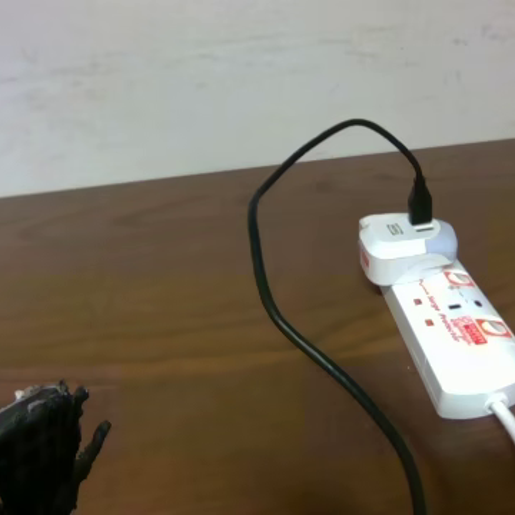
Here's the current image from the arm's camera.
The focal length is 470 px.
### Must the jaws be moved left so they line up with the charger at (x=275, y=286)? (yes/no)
Yes

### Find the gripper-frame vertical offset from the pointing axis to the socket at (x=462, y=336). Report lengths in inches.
Move 3.7 inches down.

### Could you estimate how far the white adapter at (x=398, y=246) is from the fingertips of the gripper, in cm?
I'd put it at 24.7 centimetres.

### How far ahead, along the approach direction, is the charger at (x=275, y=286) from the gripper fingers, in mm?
Around 266 millimetres forward.

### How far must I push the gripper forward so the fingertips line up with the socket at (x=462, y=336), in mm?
Something like 169 millimetres.

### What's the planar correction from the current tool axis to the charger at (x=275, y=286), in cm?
Go 2.2 centimetres left and 11.2 centimetres down.

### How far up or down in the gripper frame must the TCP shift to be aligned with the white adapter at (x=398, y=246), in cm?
It's 6.0 centimetres down.

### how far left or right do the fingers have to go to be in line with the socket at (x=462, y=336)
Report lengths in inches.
Estimate: 3.9 inches right.

